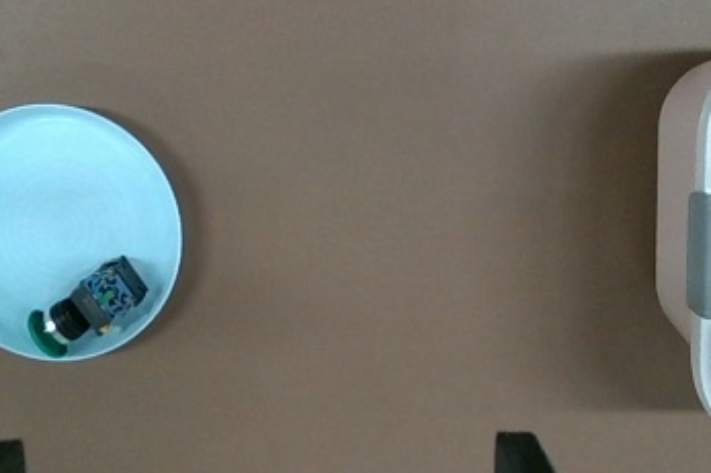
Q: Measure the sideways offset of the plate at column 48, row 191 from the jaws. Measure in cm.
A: left: 18.3 centimeters
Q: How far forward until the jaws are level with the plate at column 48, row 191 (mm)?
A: ~407 millimeters
